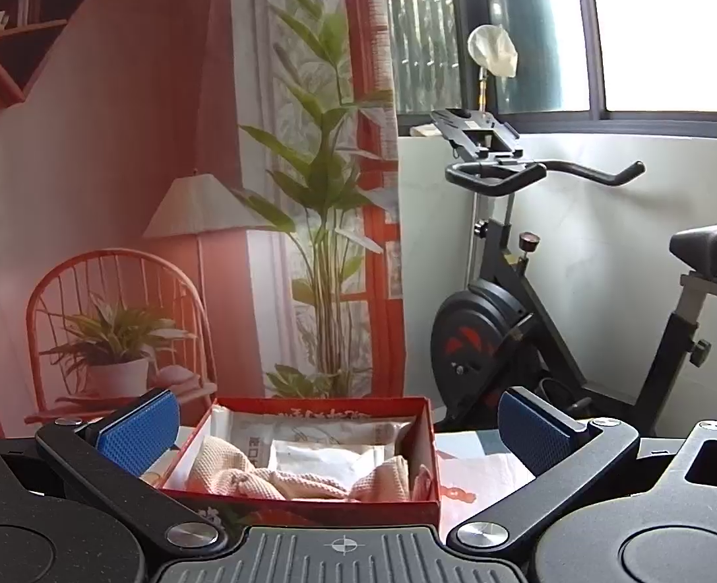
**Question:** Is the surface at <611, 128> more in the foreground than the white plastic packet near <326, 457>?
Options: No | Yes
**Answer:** No

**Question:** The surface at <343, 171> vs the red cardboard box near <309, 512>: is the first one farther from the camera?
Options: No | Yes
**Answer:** Yes

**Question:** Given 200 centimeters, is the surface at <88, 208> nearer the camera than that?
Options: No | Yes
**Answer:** Yes

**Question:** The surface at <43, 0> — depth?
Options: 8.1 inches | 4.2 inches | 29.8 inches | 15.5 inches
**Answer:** 29.8 inches

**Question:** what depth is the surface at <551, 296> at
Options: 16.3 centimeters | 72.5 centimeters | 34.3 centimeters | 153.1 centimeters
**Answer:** 153.1 centimeters

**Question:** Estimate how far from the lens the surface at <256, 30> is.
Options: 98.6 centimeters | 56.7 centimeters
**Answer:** 98.6 centimeters

